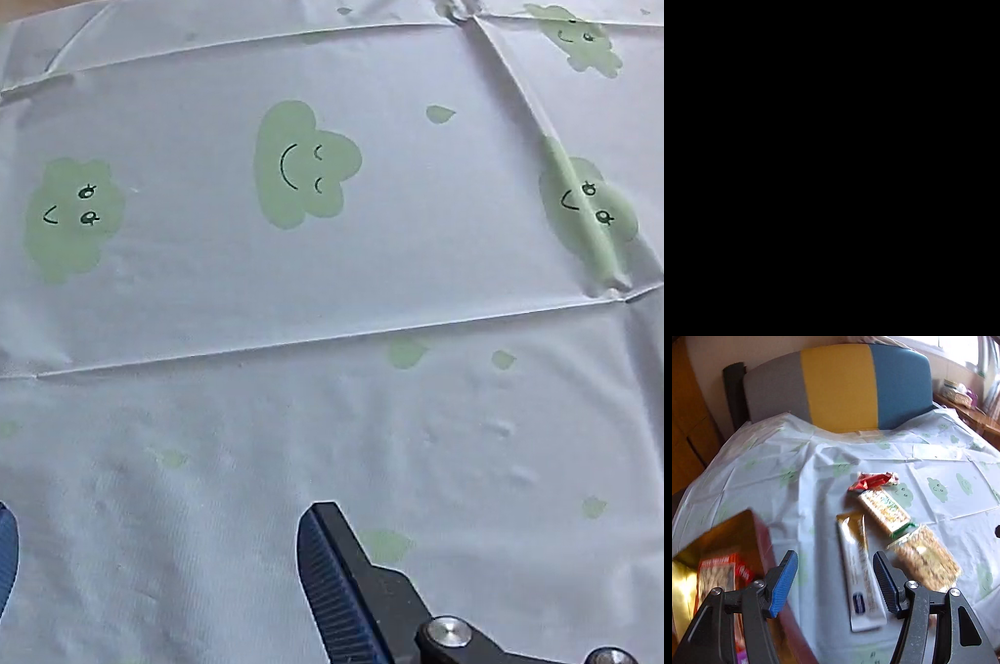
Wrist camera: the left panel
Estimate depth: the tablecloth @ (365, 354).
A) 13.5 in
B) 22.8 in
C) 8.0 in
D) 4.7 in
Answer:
C
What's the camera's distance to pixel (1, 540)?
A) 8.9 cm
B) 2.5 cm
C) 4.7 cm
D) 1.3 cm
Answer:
A
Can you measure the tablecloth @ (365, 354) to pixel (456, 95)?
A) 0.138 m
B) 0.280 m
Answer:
A
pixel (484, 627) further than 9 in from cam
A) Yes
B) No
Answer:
B
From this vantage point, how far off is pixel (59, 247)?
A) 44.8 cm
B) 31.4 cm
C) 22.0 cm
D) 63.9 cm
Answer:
C
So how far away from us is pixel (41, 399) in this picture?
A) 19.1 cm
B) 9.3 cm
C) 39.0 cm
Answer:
A
